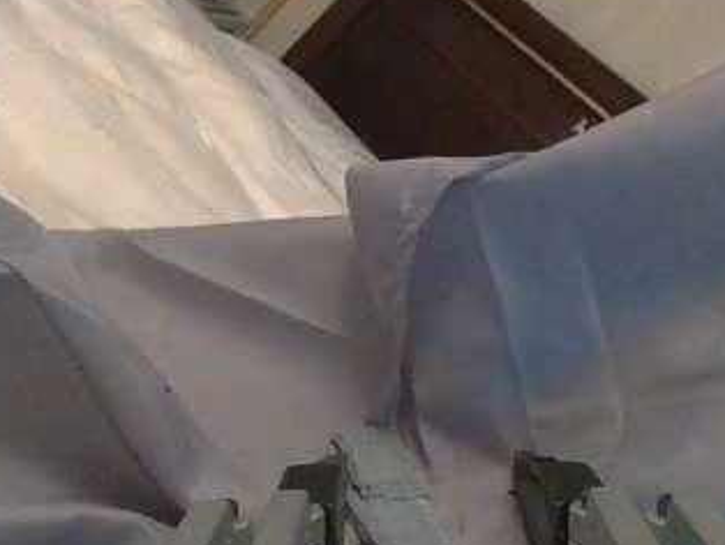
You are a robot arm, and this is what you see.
**How far is the surface at (483, 98) located from the surface at (202, 165), in feet?**
roughly 4.5ft

**camera to the surface at (483, 98) distance pls
Give it in feet.**
roughly 7.1ft

**Estimate, in the real 3D scene, the distance from the surface at (649, 77) to the surface at (534, 118). Give it in feet.**
roughly 0.9ft

**Which lies at a shorter distance from the camera: the surface at (649, 77) or the surface at (232, 114)?**
the surface at (232, 114)

**Where along the depth axis is the surface at (202, 165), counting from the camera, in feet?**
roughly 3.0ft

**Pick the farther one: the surface at (107, 183) or the surface at (326, 95).**
the surface at (326, 95)

